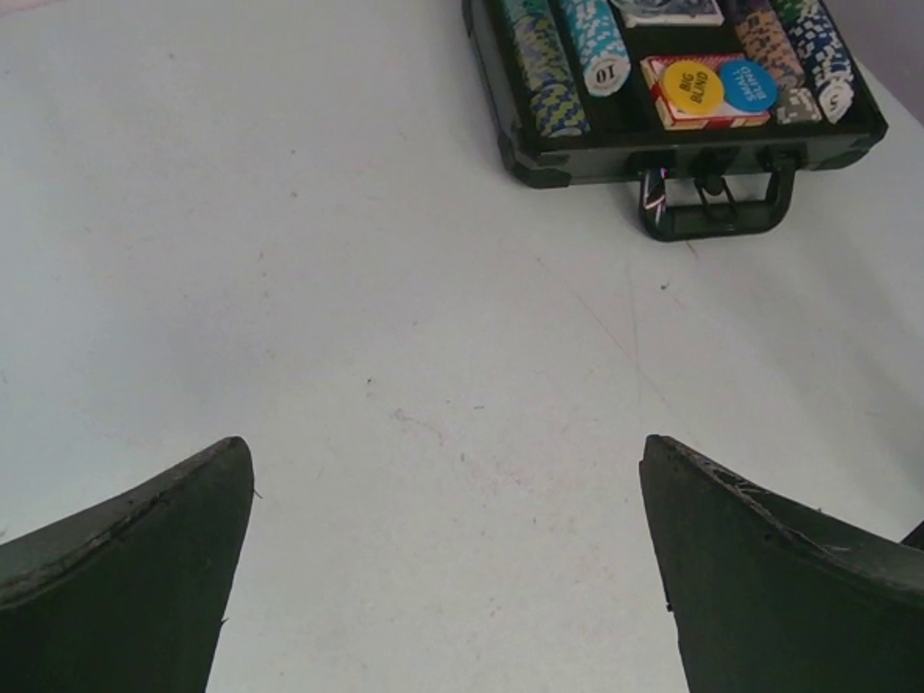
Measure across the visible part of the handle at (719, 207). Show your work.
Real size ~ 5.0 cm
Edges: (716, 175), (722, 235)
Size in the image = sqrt((722 - 716)**2 + (235 - 175)**2) = 60 px
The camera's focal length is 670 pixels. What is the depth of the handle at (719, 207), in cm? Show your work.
Distance from the camera = focal length * real size / size in the image = 670 * 5.0 / 60 = 55.8 cm
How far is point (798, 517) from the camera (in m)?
0.096
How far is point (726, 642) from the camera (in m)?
0.104
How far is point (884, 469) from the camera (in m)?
0.501
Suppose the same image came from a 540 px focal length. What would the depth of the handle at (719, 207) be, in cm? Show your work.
Distance from the camera = focal length * real size / size in the image = 540 * 5.0 / 60 = 45.0 cm
